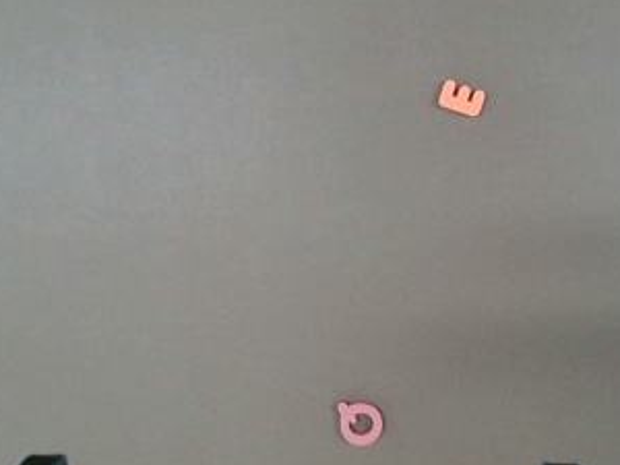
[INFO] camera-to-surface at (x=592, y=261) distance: 60 cm.
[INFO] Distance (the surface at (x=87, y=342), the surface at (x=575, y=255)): 38 cm.
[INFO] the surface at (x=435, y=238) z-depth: 61 cm.
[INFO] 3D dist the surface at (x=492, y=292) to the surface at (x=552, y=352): 7 cm.
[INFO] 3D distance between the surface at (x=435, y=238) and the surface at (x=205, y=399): 22 cm.
